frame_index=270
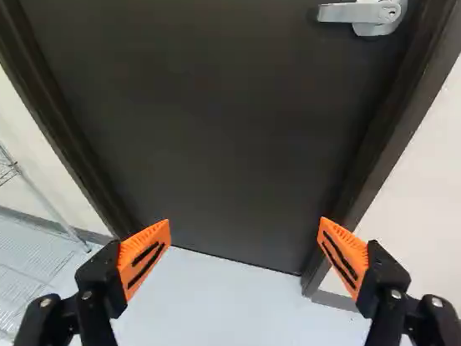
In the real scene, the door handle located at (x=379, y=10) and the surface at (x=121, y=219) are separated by 1.075 meters, point to point.
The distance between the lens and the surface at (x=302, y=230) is 0.703 meters.
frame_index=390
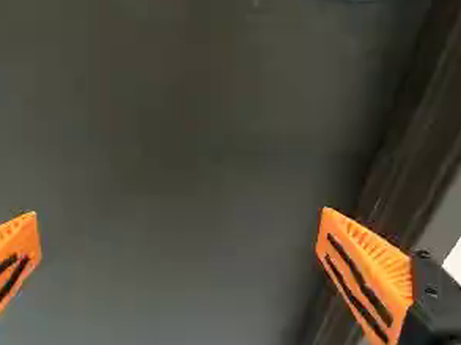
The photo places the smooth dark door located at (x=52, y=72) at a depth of 0.315 meters.
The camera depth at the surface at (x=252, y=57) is 0.331 meters.
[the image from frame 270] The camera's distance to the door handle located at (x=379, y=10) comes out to 0.307 meters.
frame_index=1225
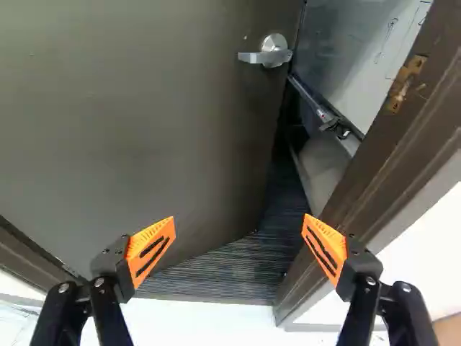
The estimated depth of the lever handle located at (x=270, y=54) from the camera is 0.453 meters.
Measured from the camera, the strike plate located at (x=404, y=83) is 0.207 meters away.
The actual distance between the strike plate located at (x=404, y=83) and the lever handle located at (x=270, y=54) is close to 0.345 meters.
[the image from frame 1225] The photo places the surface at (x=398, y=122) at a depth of 0.215 meters.
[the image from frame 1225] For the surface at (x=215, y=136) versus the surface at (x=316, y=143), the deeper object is the surface at (x=316, y=143).
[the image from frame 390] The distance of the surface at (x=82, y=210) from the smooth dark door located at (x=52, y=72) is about 0.175 meters.
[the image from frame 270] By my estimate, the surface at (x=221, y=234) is 0.870 meters from the camera.
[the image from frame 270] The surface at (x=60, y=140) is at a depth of 0.619 meters.
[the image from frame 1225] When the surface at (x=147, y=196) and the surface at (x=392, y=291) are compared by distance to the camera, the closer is the surface at (x=392, y=291).
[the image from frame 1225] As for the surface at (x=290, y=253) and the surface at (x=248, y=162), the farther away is the surface at (x=290, y=253).
